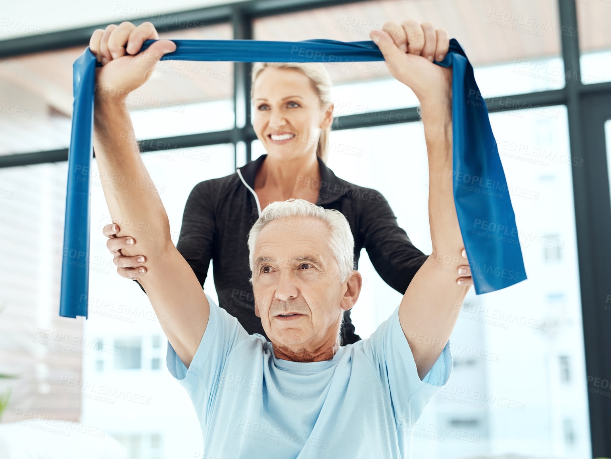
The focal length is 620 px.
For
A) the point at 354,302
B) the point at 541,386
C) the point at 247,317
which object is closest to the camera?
the point at 354,302

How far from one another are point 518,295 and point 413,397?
69.6 inches

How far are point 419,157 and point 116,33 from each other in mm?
2131

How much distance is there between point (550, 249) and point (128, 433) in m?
2.68

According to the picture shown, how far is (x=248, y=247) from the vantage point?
194 centimetres

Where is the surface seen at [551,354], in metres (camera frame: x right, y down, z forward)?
(1.24, 0.63, 3.13)

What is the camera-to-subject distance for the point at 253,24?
3.92m

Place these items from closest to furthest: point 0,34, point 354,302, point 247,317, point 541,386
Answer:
1. point 354,302
2. point 247,317
3. point 541,386
4. point 0,34

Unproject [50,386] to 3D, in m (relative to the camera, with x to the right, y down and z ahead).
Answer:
(-1.69, 1.04, 4.08)

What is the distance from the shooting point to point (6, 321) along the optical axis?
4212mm

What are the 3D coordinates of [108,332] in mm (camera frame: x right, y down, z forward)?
(-1196, 625, 3746)

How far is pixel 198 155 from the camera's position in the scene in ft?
12.4

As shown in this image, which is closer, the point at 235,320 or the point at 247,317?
the point at 235,320

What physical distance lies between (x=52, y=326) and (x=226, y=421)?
2986 millimetres

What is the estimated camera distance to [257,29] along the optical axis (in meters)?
3.92

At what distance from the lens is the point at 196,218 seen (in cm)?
219

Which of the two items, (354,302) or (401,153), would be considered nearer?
(354,302)

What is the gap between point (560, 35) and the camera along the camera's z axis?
133 inches

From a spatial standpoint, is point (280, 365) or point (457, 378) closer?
point (280, 365)

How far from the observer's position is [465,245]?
1.45m

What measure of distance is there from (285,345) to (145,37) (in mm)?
885

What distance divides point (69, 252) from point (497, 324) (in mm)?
2271

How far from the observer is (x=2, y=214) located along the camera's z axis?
4351mm
